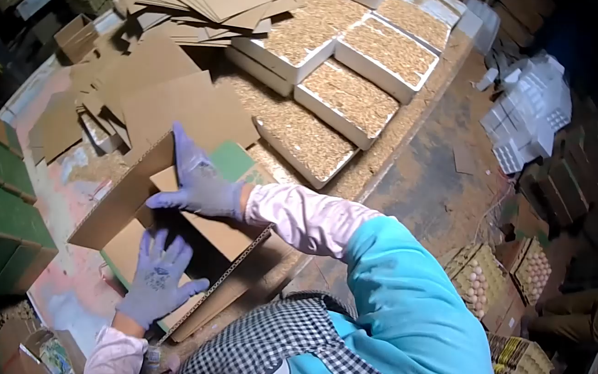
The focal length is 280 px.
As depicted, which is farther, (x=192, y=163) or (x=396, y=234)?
(x=192, y=163)

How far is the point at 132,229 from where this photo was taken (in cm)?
42.5

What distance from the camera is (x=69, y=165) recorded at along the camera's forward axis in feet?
2.180

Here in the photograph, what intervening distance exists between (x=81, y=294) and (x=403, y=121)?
125.0cm

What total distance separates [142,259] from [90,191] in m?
0.445

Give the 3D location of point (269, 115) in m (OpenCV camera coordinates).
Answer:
(-0.073, -0.181, 0.700)

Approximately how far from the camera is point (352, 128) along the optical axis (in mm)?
699

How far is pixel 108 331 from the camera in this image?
0.938 feet

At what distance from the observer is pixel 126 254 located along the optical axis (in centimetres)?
41.8

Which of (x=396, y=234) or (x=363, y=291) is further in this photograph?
(x=396, y=234)

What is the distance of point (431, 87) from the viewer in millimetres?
1109

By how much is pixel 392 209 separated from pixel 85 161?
4.817 feet

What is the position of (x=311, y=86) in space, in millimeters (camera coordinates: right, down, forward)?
(34, -247, 664)

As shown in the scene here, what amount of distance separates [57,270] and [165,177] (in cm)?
57.3

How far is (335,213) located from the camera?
1.173ft

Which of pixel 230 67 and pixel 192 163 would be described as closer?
pixel 192 163

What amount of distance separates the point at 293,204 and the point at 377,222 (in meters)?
0.110

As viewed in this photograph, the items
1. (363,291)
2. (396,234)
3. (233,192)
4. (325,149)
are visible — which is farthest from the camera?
(325,149)

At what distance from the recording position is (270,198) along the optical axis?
1.216ft

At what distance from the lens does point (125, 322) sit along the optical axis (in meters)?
0.310

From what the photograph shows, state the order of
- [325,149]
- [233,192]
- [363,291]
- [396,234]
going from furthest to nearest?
[325,149]
[233,192]
[396,234]
[363,291]

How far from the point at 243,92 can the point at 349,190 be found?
46.9cm

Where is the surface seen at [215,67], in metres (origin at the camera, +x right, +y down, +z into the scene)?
(-0.230, -0.338, 0.722)
